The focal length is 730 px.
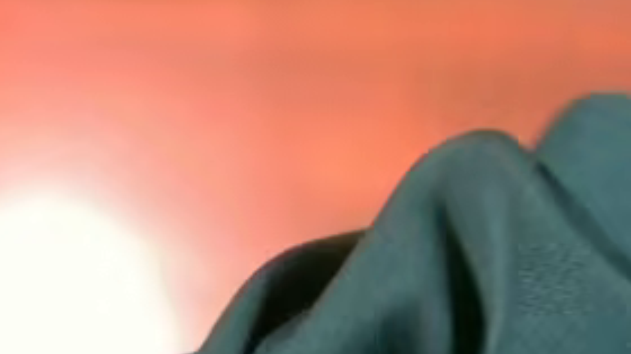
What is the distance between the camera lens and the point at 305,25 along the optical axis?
618mm

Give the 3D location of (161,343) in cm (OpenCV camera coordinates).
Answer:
(-10.9, 11.7, 50.1)

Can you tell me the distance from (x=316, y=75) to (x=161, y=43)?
14.7 centimetres

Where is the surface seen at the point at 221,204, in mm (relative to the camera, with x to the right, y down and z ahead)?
(-72, 21, 548)

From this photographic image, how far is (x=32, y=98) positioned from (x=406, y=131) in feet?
1.077

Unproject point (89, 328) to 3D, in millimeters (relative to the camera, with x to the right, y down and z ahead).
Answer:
(-166, 110, 514)

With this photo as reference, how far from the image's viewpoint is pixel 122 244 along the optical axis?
1.786 feet

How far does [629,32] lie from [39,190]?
467 millimetres

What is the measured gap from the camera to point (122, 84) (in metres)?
0.620

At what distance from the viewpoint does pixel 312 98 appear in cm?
58.2

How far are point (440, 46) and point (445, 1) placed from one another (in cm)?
3.5

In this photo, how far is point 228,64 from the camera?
0.612m

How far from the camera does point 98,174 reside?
0.579 meters

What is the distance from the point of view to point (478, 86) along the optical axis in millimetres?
564

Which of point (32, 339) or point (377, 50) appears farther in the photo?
point (377, 50)

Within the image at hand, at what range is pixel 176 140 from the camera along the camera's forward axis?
1.910ft

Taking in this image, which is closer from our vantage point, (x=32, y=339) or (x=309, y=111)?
(x=32, y=339)

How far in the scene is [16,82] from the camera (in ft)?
2.105

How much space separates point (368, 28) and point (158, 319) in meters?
0.286

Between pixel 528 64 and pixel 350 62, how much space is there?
0.132 metres
